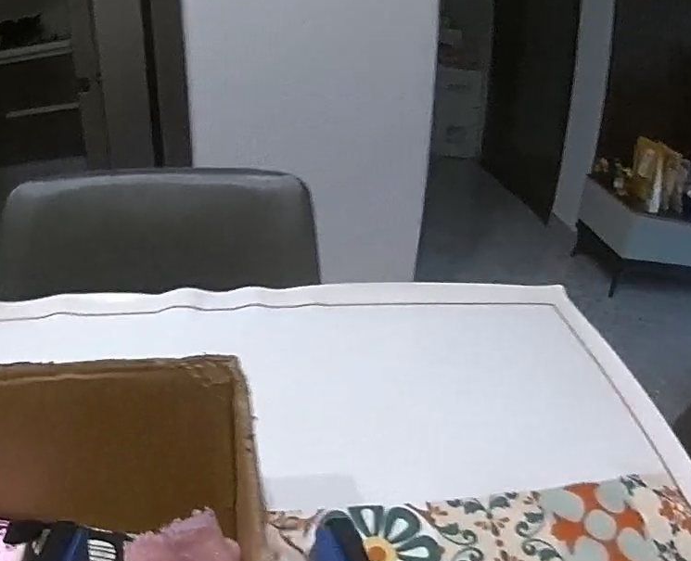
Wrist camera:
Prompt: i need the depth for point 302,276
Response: Depth: 0.625 metres.

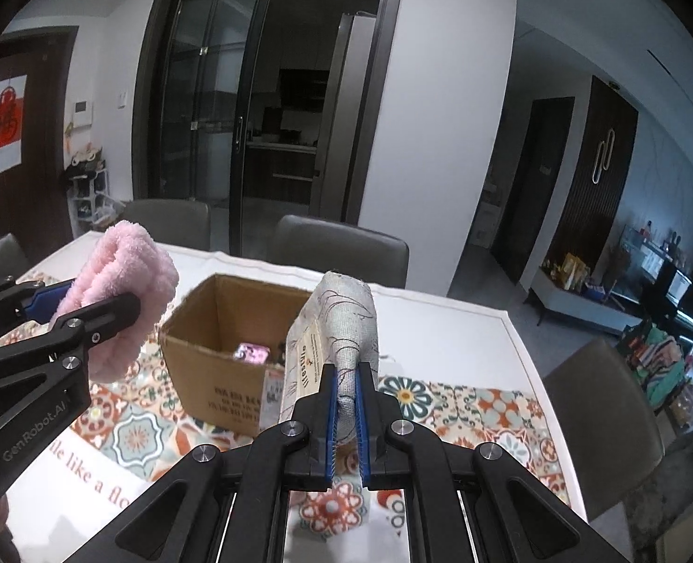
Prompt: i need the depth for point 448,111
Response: Depth: 1.144 metres.

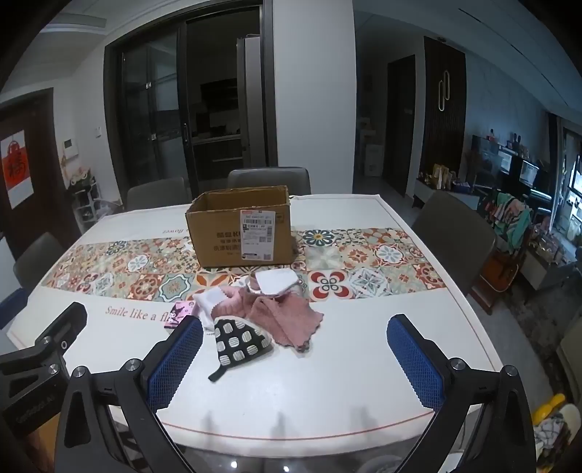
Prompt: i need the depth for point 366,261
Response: Depth: 0.540 metres.

